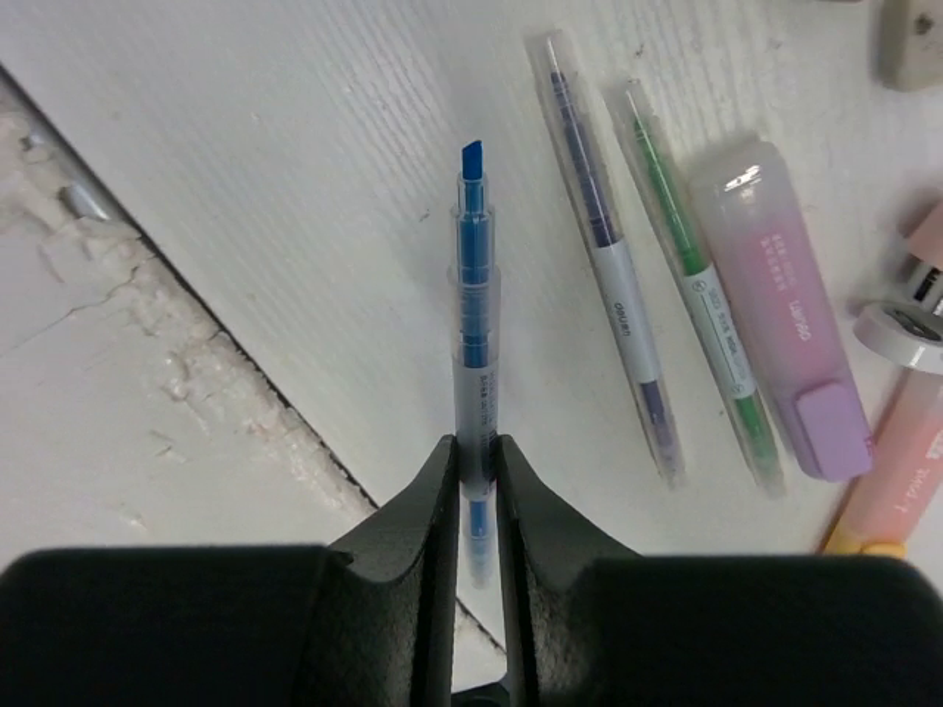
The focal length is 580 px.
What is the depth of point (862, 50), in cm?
13.5
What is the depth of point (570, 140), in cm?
14.9
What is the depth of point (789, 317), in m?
0.16
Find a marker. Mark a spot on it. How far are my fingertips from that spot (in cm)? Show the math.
Where the fingertips would meet: pixel (477, 432), depth ≈ 14.9 cm
Marker: pixel (643, 146), depth ≈ 14.9 cm
Ahead = object depth - fingertip depth = 14.9 - 14.9 = 0.0 cm
Right of the fingertips ≈ 4.3 cm
Down from the fingertips ≈ -7.4 cm
Total distance = √(ahead² + right² + down²) = √(0.0² + 4.3² + (-7.4)²) = 8.6 cm
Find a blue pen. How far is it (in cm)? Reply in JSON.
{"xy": [473, 273], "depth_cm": 10.5}
